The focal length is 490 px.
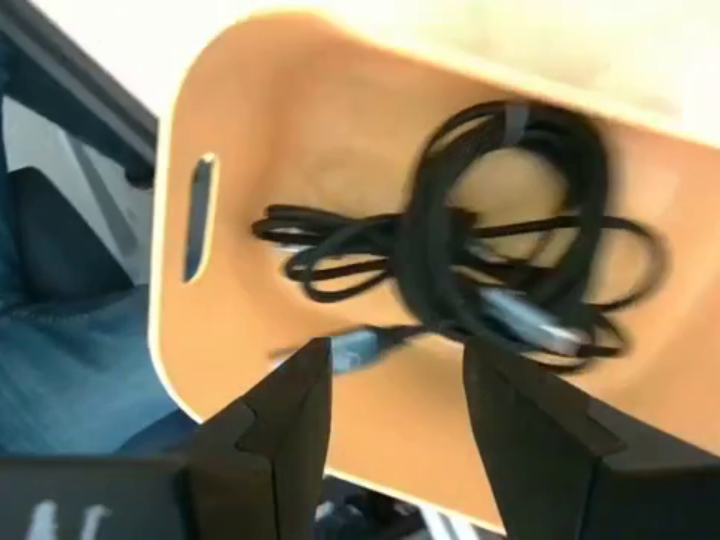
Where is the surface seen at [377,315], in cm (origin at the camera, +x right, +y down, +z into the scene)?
(0.8, 2.1, 22.4)

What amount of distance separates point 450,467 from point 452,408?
2.8cm

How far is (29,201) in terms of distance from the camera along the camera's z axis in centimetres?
64.3

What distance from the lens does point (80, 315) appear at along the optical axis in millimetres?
582

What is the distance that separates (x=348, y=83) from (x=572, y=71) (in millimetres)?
81

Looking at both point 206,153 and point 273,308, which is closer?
point 206,153

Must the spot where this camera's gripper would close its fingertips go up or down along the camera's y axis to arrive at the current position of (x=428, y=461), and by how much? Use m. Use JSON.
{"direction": "down", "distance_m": 0.053}

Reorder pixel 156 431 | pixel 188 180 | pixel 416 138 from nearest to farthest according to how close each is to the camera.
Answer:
pixel 188 180 → pixel 416 138 → pixel 156 431

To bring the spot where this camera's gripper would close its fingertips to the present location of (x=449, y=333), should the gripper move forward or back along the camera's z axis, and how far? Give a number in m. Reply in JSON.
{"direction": "forward", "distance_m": 0.056}

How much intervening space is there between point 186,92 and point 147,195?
3.539 ft

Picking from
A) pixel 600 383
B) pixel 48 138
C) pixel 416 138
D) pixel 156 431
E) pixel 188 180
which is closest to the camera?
pixel 188 180

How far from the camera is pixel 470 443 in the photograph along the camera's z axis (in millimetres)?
193

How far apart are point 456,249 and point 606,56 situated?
84mm

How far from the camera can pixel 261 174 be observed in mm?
191

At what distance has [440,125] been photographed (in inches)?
7.19

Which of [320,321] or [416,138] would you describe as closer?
[416,138]

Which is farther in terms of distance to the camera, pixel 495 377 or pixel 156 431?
pixel 156 431

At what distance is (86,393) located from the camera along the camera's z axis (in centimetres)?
55.8

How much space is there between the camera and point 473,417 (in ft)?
0.325

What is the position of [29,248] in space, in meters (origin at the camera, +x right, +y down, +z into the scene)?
(-0.441, -0.029, 0.634)

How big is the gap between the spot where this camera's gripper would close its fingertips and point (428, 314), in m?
0.058

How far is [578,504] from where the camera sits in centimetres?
6.2

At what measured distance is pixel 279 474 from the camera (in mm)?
61

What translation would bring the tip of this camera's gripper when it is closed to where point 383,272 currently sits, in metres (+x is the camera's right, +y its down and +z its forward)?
(0.001, -0.018, 0.081)

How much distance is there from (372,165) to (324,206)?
27mm

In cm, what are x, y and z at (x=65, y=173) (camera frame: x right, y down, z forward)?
(-67.1, -22.0, 108.6)

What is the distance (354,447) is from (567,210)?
0.119 metres
